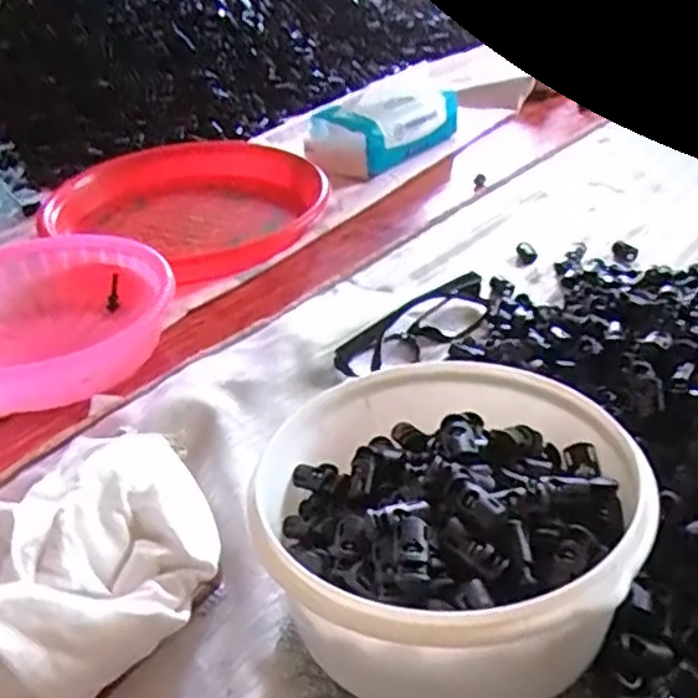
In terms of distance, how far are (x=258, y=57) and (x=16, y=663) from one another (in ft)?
2.864

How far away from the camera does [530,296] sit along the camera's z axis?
0.554m

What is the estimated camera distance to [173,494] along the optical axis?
36.1 centimetres

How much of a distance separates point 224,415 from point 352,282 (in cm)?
19.0

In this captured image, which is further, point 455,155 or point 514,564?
point 455,155

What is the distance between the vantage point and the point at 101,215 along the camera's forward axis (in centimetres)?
76.3

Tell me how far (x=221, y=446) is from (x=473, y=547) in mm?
197

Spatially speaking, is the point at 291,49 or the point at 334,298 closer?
the point at 334,298

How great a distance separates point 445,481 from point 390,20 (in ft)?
3.252

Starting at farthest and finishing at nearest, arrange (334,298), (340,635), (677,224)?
1. (677,224)
2. (334,298)
3. (340,635)

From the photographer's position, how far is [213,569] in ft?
1.136

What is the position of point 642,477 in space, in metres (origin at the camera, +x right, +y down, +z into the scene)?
(0.114, 0.050, 0.289)

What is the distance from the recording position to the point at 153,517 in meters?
0.346

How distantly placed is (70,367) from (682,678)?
0.367 meters

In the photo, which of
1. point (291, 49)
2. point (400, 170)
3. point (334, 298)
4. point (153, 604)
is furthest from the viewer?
point (291, 49)

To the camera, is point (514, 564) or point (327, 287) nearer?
point (514, 564)

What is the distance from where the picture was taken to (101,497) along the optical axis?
13.29 inches

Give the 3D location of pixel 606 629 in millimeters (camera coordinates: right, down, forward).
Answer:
(101, 110, 291)

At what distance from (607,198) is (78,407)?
49.5 centimetres

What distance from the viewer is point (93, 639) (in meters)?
0.291

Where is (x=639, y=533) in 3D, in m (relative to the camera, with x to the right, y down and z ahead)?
(0.106, 0.067, 0.271)

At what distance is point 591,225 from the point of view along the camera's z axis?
642mm

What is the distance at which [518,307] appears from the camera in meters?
0.530
